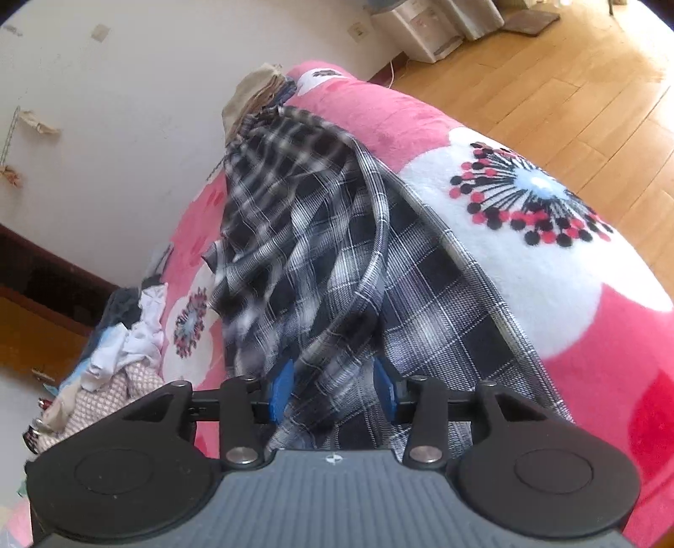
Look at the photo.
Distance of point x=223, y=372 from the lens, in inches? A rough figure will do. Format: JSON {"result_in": 15}
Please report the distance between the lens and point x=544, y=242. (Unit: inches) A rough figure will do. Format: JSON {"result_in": 6}
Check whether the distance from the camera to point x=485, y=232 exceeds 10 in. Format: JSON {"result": false}
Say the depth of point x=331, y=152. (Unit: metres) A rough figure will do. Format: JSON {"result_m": 0.34}
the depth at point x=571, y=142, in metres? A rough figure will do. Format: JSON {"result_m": 0.64}
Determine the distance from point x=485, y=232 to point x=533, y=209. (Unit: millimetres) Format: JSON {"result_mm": 40}
